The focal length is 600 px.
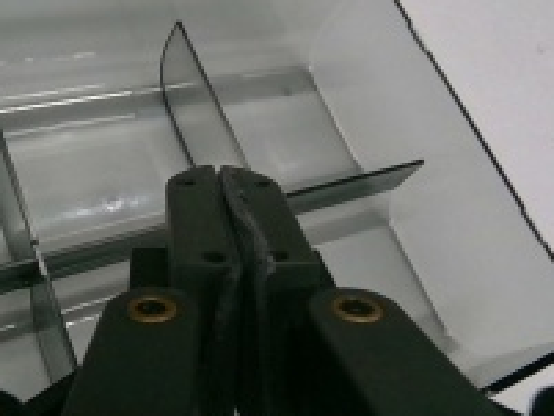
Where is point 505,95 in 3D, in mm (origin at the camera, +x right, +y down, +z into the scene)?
(91, -46, 262)

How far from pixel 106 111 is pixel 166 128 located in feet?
0.062

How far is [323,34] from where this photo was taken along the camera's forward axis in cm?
20.5

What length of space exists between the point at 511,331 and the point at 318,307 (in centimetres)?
11.3

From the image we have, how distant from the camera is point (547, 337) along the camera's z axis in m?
0.165

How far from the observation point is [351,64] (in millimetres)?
200

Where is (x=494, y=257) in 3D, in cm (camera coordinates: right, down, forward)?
(5.7, 1.3, 17.3)

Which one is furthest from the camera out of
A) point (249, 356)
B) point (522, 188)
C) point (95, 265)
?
point (522, 188)

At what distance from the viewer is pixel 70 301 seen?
5.64 inches

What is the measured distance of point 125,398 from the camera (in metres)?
0.059

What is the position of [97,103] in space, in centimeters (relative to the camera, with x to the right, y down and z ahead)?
(-5.3, -3.1, 17.1)

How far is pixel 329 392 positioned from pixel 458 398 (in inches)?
0.58

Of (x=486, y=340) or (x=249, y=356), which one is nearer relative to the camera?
(x=249, y=356)

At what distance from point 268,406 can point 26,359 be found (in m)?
0.074

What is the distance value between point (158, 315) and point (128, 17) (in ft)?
0.382

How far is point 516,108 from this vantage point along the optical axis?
0.262 meters

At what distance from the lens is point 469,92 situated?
0.828ft

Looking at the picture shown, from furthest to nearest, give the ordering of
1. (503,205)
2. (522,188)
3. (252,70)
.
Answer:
(522,188), (252,70), (503,205)

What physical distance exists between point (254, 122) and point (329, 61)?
0.112ft

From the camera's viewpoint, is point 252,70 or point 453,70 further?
point 453,70

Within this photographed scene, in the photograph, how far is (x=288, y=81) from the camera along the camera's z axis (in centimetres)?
21.0

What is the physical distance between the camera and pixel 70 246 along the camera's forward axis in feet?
0.444

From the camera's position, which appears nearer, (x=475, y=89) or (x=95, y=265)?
(x=95, y=265)
